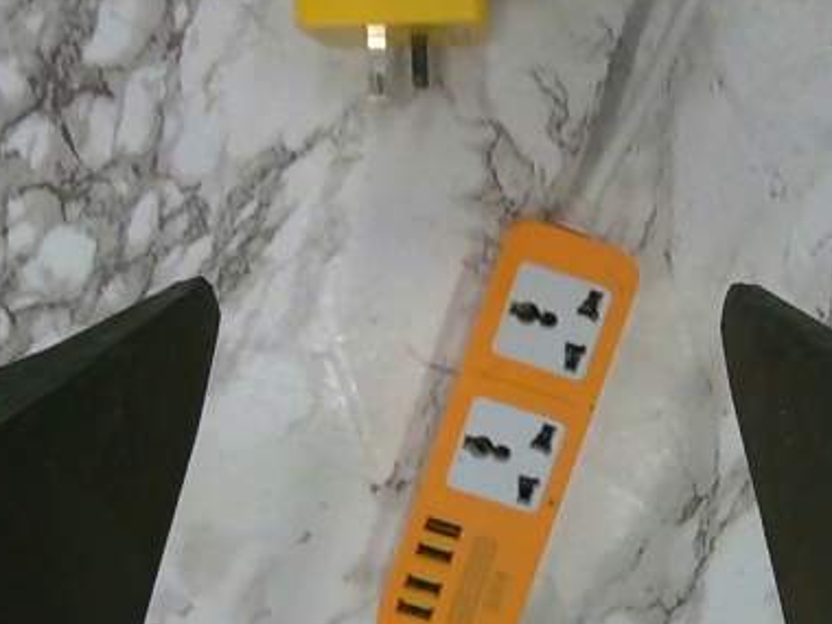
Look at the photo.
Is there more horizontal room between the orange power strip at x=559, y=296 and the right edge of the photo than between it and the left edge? No.
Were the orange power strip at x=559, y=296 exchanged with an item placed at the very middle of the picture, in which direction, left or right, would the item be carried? Right.
